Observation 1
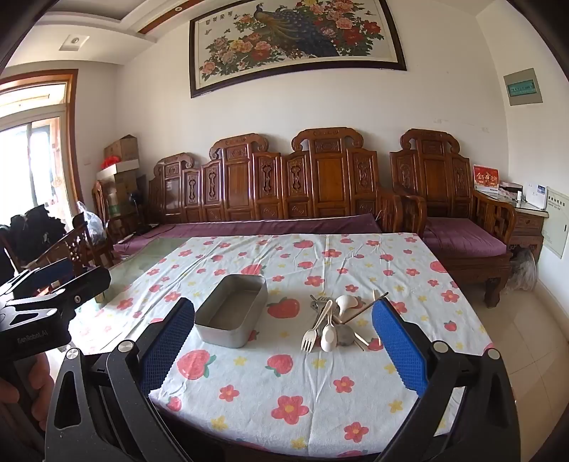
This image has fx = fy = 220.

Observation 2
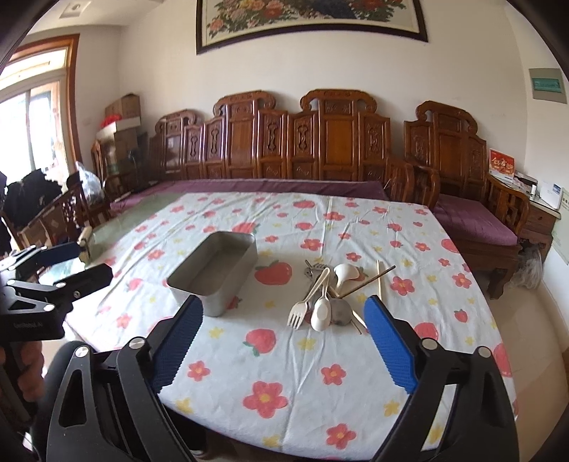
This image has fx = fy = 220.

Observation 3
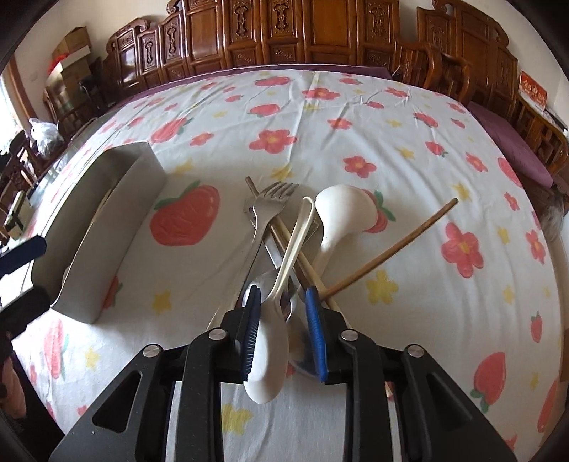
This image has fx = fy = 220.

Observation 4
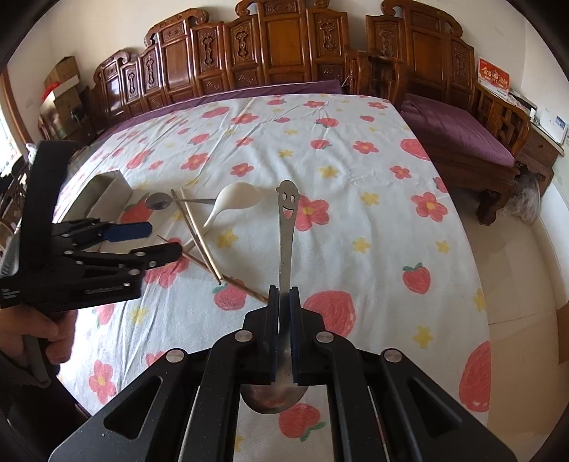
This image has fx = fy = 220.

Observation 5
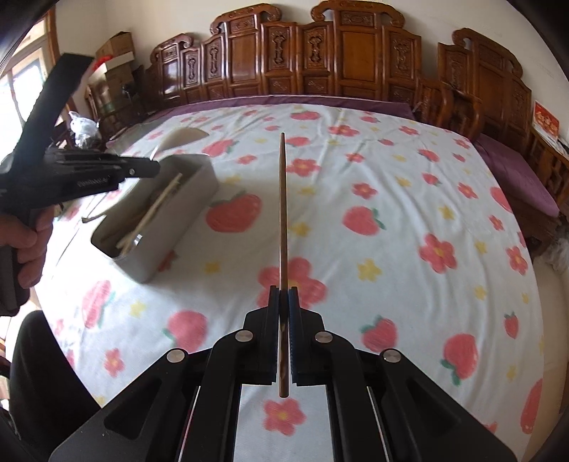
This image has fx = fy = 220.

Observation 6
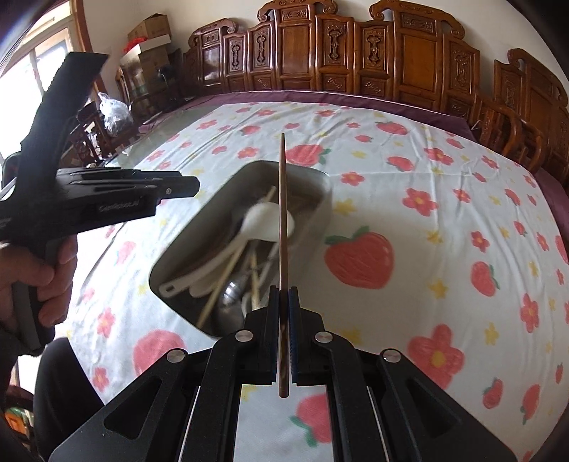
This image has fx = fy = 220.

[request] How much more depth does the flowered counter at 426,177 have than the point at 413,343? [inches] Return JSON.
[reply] {"estimate_in": 5}
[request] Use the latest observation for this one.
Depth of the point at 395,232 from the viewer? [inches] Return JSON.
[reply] {"estimate_in": 10}
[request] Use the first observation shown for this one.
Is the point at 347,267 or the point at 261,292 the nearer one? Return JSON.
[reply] {"estimate": "point at 261,292"}
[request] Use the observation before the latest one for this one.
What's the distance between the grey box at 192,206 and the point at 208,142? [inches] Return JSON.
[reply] {"estimate_in": 10}
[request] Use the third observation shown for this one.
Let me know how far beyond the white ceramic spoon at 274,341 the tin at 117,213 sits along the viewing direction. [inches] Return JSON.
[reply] {"estimate_in": 2}
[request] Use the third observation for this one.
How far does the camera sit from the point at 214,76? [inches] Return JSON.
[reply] {"estimate_in": 33}
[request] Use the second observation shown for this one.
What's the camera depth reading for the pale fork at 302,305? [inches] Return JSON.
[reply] {"estimate_in": 14}
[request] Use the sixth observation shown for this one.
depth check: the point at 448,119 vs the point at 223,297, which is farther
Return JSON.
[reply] {"estimate": "point at 448,119"}
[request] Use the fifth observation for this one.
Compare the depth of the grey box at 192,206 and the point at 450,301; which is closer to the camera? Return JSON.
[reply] {"estimate": "point at 450,301"}
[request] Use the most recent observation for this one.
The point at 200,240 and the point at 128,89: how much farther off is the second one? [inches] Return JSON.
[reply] {"estimate_in": 35}
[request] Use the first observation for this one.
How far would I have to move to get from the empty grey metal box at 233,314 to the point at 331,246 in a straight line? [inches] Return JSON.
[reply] {"estimate_in": 18}
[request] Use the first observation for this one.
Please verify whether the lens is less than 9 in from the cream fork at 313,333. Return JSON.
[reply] {"estimate": false}
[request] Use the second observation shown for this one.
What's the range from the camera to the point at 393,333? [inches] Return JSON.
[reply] {"estimate_in": 3}
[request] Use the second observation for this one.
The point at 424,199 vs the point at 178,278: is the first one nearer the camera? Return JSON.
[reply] {"estimate": false}
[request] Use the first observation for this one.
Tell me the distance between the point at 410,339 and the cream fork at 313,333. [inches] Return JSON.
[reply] {"estimate_in": 14}
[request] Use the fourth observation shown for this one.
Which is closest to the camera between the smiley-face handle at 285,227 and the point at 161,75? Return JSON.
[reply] {"estimate": "smiley-face handle at 285,227"}
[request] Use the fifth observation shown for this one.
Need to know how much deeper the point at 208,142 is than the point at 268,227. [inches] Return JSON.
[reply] {"estimate_in": 8}
